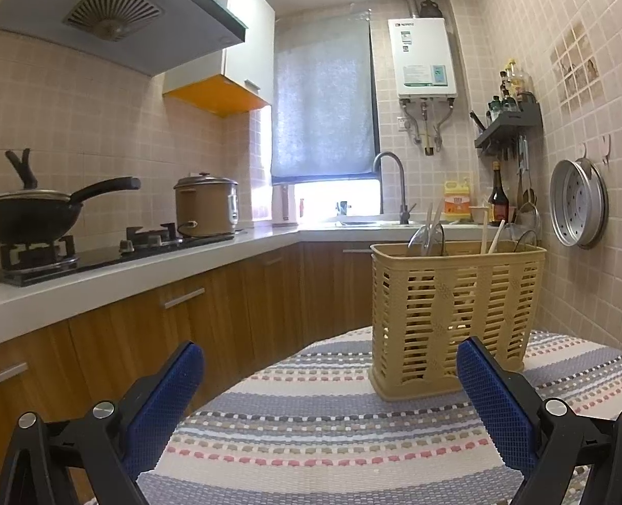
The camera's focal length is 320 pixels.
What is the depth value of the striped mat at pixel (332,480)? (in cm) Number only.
19.0
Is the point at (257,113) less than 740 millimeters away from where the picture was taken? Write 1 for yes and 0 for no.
0
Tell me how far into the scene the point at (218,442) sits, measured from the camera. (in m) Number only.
0.231
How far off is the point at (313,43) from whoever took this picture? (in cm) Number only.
175.8
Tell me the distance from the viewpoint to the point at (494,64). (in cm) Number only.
129.6
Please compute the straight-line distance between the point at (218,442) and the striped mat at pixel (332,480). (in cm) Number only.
10.4
